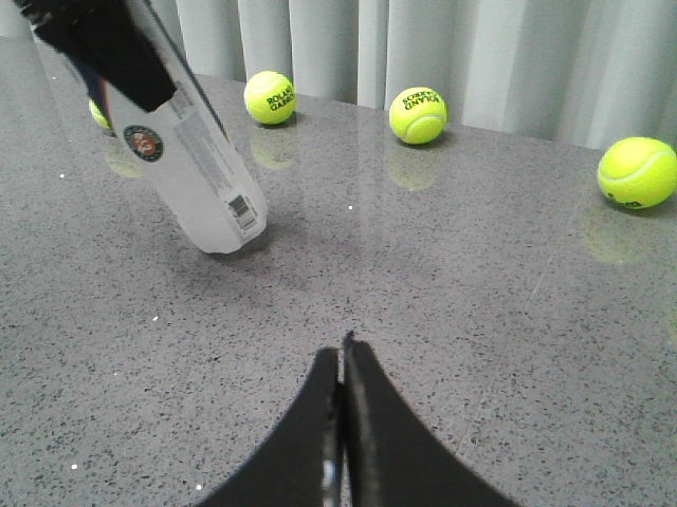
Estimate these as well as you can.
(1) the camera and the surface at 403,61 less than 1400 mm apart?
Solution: Yes.
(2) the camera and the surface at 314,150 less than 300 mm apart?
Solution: No.
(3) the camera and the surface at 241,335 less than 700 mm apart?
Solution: Yes.
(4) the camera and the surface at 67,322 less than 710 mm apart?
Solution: Yes.
